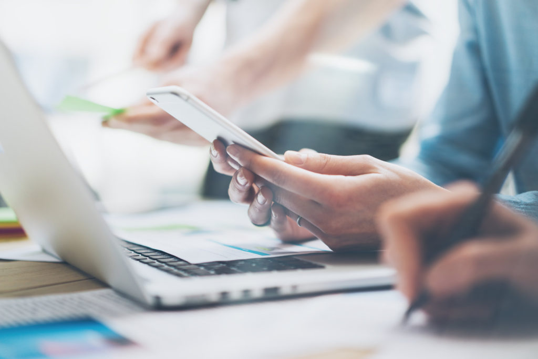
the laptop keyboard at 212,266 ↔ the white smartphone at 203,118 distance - 4.9 inches
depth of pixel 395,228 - 13.7 inches
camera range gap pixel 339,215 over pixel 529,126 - 7.1 inches
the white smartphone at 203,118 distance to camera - 18.7 inches
